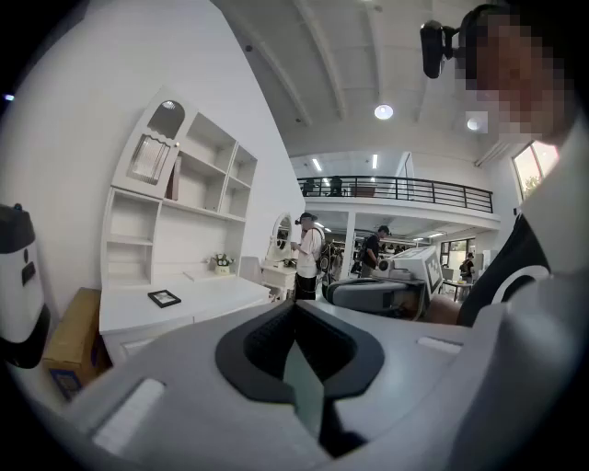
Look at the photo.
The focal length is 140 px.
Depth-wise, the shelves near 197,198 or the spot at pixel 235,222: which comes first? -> The shelves near 197,198.
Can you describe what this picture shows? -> A fisheye view over a gripper shows a bright, high-ceilinged room with white furniture, several people and an upper balcony with black railings.
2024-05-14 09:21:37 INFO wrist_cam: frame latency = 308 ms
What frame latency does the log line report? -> The log line reports a frame latency of 308 ms.
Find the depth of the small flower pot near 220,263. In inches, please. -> 42.7 inches.
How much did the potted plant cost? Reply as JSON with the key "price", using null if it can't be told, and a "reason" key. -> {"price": null, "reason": "The photo doesn't show what the plant cost."}
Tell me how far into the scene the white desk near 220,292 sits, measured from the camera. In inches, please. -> 31.7 inches.
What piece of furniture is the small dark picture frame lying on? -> The white desk
